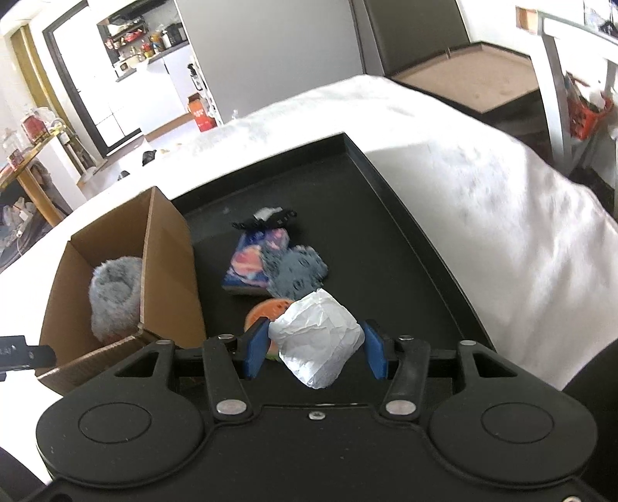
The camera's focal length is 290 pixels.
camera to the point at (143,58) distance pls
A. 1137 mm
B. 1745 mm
B
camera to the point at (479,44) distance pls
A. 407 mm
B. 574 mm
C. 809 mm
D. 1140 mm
B
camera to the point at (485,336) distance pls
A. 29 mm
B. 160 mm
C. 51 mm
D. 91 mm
B
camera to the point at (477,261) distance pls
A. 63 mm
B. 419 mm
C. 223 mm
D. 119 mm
C
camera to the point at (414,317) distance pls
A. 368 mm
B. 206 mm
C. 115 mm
B
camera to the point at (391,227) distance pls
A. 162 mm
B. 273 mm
B
